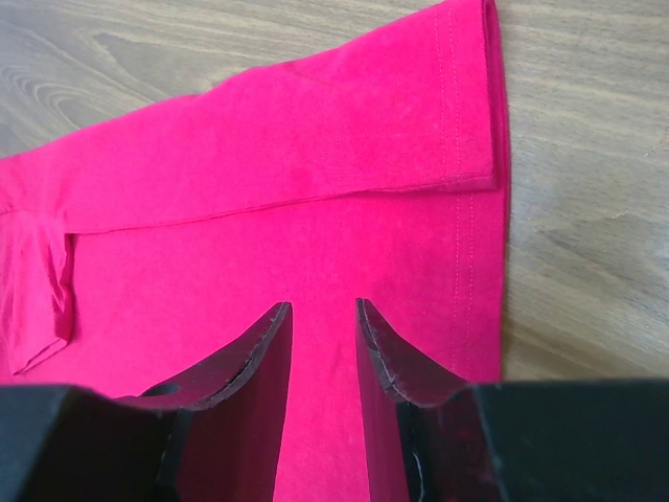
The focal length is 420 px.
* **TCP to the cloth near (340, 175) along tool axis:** 9.6 centimeters
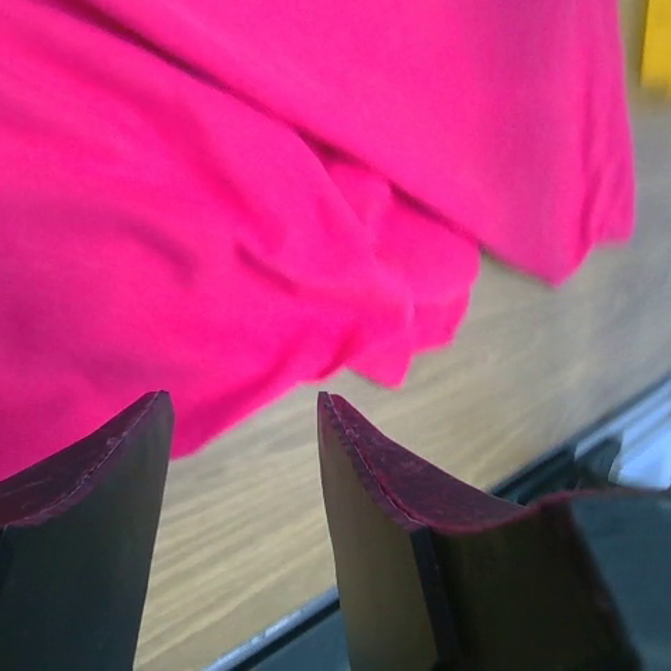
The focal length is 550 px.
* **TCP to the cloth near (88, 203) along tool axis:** 7.7 centimeters
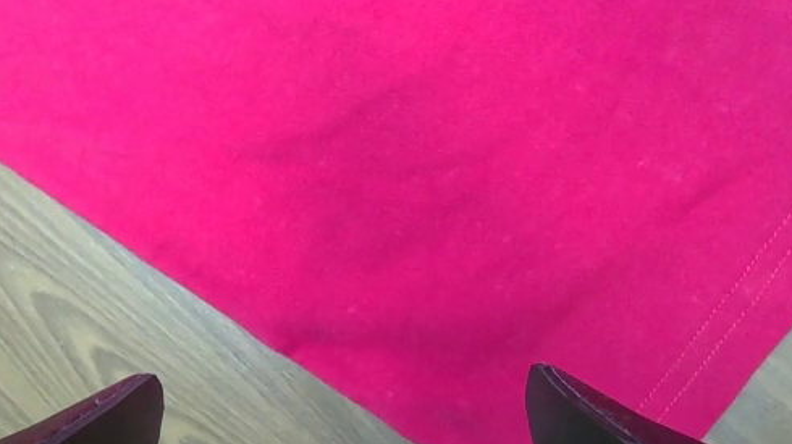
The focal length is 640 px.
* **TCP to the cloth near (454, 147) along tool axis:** 9.6 centimeters
